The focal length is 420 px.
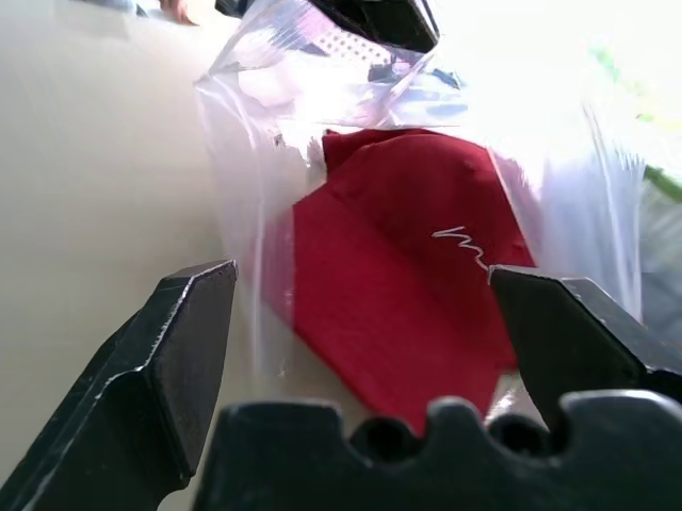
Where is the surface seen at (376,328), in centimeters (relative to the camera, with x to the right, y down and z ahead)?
(1.8, 3.3, 19.1)

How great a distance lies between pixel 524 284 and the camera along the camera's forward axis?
0.086 metres

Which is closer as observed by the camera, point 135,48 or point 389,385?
point 389,385

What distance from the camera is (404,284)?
0.209 m

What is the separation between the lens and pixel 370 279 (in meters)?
0.206

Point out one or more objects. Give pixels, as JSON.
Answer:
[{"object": "clear plastic bag", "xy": [266, 192]}]

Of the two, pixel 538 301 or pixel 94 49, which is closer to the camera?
pixel 538 301

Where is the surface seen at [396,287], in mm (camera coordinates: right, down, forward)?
(30, 16, 206)

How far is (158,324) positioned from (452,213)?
18.2 cm

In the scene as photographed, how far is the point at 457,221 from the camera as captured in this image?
217 millimetres

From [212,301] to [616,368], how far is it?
0.070 m

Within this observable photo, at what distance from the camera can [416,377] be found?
0.178 metres

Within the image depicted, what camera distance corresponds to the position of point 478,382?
0.188m

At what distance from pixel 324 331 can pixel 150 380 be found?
0.137m

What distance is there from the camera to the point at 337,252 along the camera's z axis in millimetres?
219

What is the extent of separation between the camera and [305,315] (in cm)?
20.2

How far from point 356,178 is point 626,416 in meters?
0.205

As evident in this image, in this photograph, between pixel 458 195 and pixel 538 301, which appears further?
pixel 458 195
